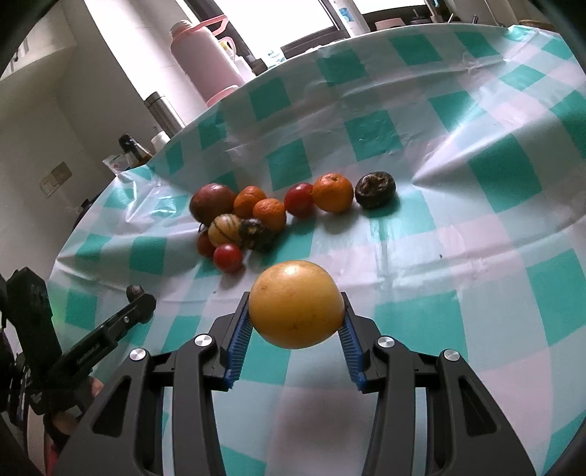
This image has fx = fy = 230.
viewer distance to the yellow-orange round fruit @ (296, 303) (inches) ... 3.6
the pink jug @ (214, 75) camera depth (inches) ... 17.0
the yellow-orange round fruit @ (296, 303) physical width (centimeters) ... 4.2
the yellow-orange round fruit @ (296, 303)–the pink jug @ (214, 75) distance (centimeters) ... 60.1
